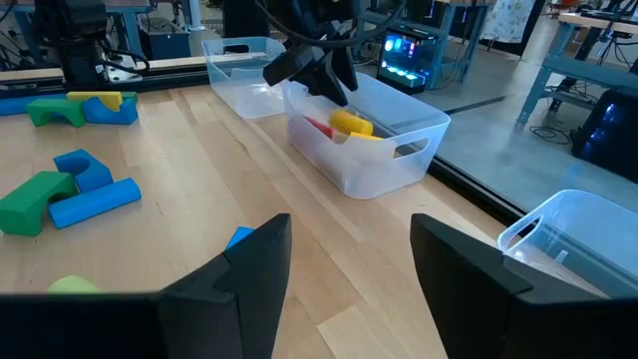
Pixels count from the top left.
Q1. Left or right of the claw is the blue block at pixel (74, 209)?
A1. left

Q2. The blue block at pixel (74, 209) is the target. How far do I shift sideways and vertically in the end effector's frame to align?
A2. left by 245 millimeters, down by 80 millimeters

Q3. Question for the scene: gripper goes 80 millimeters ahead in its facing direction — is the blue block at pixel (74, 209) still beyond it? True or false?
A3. true

